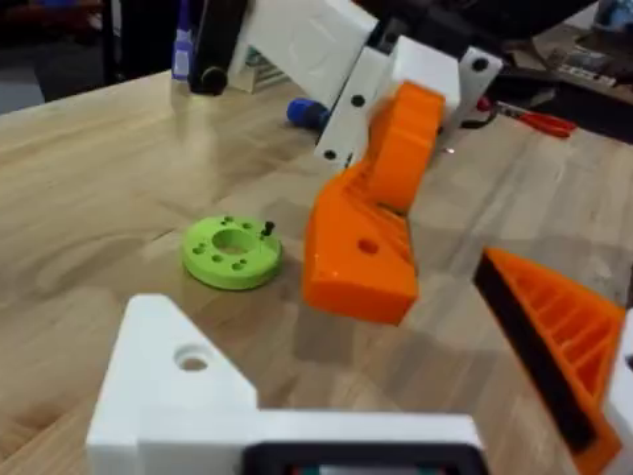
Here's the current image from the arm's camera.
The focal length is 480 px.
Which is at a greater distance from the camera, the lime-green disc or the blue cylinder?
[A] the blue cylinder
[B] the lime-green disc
A
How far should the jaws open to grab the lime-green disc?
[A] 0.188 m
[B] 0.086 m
B
